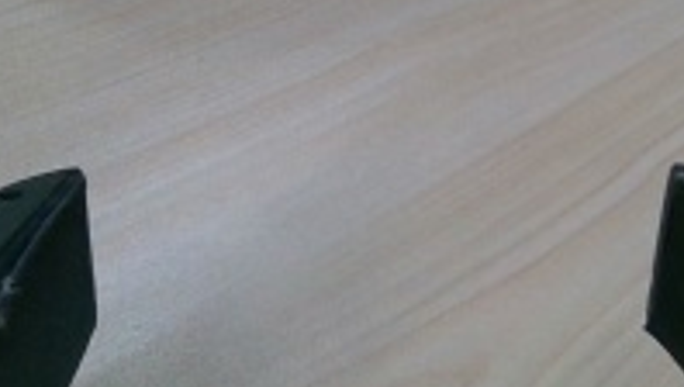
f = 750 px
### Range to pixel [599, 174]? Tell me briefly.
That's 194 mm.

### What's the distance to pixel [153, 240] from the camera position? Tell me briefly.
About 148 mm.

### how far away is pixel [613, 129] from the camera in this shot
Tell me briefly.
About 203 mm from the camera.

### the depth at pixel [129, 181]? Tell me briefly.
152 mm or so.

